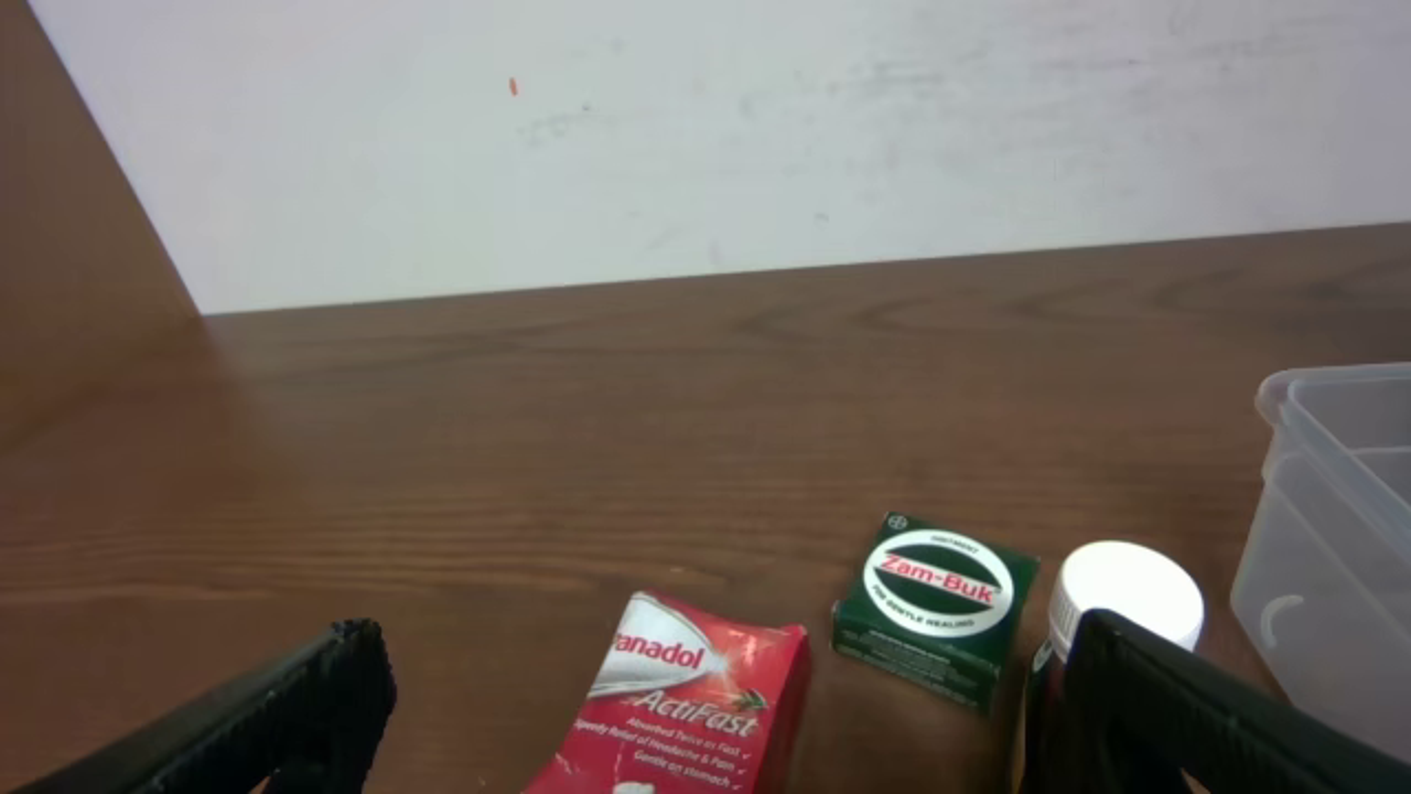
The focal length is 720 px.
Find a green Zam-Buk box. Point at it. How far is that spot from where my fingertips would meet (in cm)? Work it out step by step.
Where the fingertips would meet: pixel (700, 652), depth ≈ 9.5 cm
Green Zam-Buk box: pixel (929, 614), depth ≈ 26.5 cm
Ahead = object depth - fingertip depth = 26.5 - 9.5 = 17.0 cm
Right of the fingertips ≈ 8.3 cm
Down from the fingertips ≈ 4.6 cm
Straight-line distance = √(ahead² + right² + down²) = √(17.0² + 8.3² + 4.6²) = 19.5 cm
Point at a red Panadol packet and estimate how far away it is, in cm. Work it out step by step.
Location: (688, 715)
Edges: (589, 694), (792, 738)
Size in the image = √((792 - 589)² + (738 - 694)²) = 208 px
Actual size ≈ 7.0 cm
Distance = focal length · actual size / size in the image = 720 · 7.0 / 208 = 24.2 cm
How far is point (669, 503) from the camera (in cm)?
37.2
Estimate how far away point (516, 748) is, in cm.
26.5
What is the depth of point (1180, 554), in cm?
30.6
